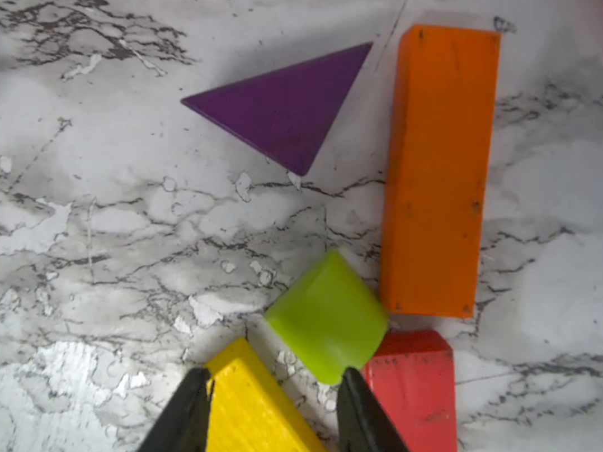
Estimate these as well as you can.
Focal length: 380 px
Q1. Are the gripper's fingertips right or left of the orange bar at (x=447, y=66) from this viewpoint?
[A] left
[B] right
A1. A

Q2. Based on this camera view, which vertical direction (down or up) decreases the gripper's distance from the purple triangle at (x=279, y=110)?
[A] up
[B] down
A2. A

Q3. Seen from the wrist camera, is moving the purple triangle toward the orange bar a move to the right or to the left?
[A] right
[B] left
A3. A

